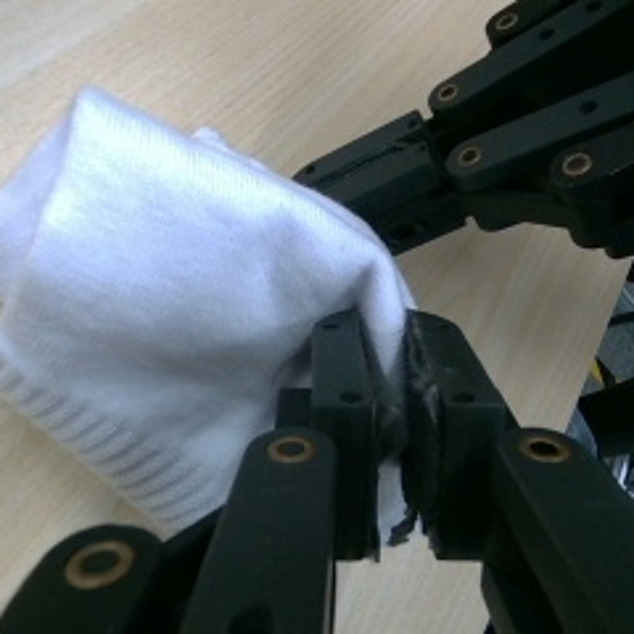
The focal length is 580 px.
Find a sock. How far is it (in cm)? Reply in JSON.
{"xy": [173, 305], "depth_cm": 8.0}
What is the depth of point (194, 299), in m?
0.081
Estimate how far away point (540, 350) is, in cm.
21.3
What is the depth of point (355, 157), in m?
0.134
